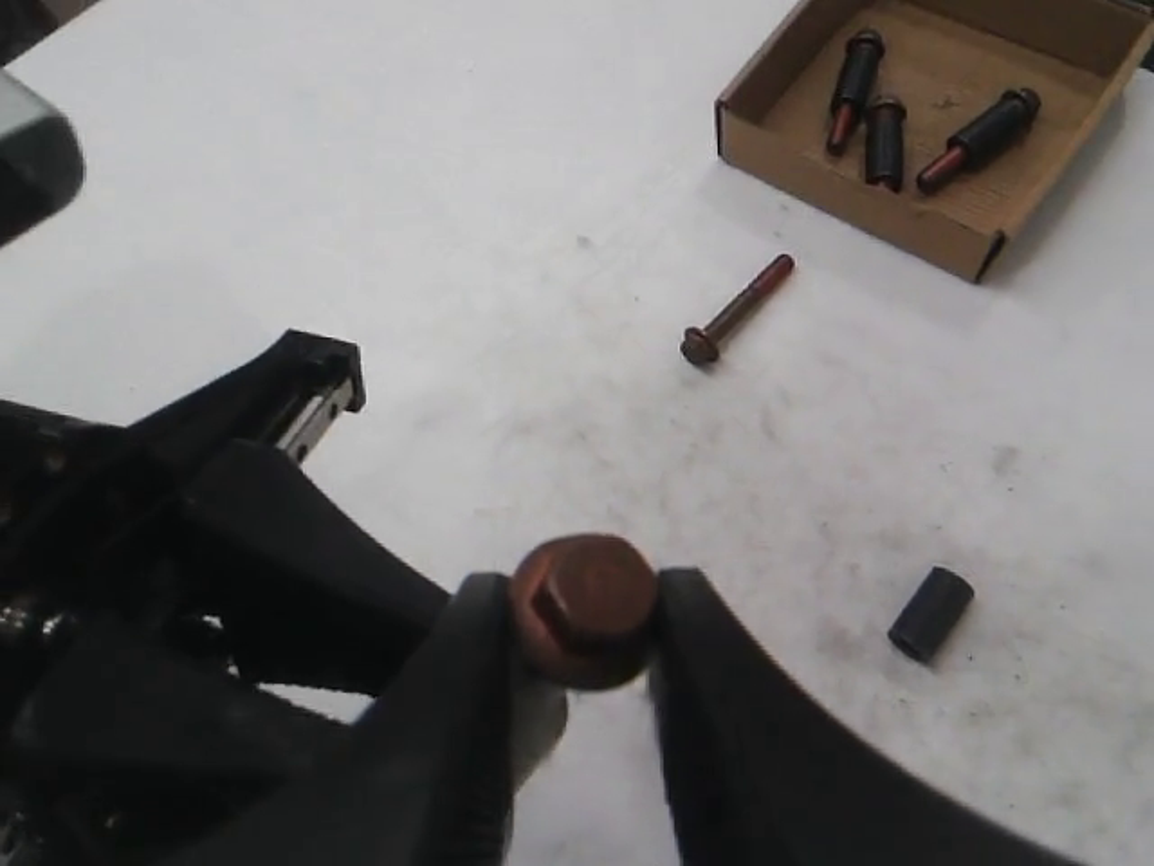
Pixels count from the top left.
To put a marker next to the spare sleeve near column 931, row 614 on the side farthest from the loose bolt near column 736, row 307, should it go on the right or left of the spare sleeve near column 931, row 614 in the photo?
Right
Is the loose bolt near column 736, row 307 the wrong answer to 'which is more to the right in this image, the loose bolt near column 736, row 307 or the spare sleeve near column 931, row 614?'
Yes
